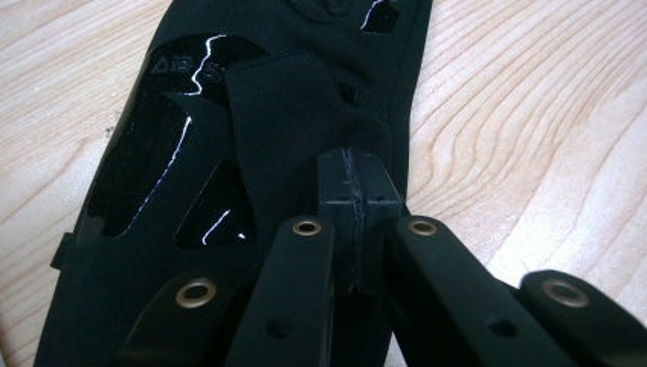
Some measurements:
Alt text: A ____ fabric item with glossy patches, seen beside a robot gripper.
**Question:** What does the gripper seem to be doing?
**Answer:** Grasping

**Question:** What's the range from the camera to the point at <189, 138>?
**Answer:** 0.095 metres

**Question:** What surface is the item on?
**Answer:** It is on a light surface with a wood-grain pattern.

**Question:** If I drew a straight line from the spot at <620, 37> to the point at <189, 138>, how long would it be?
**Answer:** 0.175 metres

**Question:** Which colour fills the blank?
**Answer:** Black

